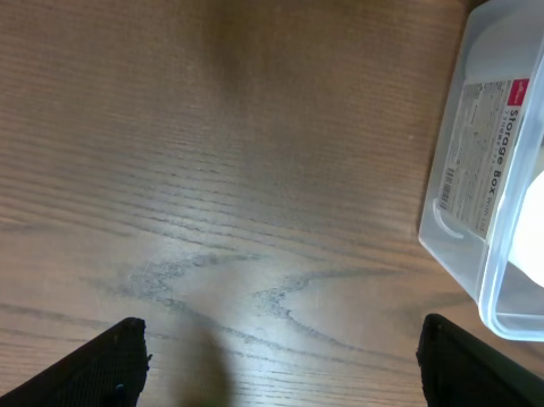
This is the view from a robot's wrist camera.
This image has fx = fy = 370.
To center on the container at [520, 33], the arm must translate right.
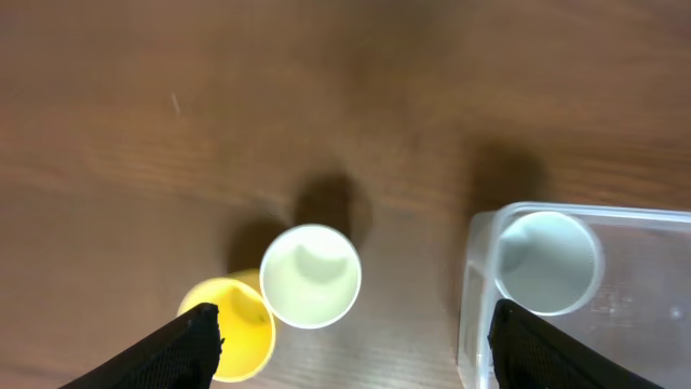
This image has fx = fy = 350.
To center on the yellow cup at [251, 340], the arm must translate left.
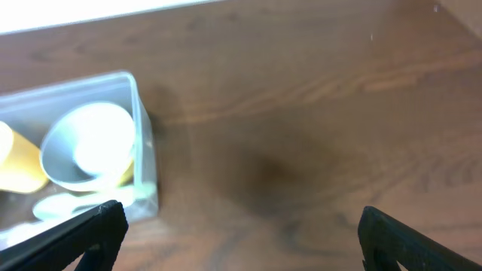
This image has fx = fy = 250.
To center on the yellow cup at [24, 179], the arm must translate left.
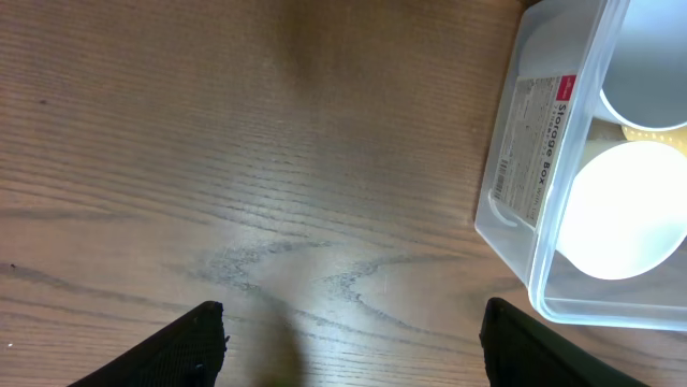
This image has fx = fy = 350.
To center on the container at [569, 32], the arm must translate right.
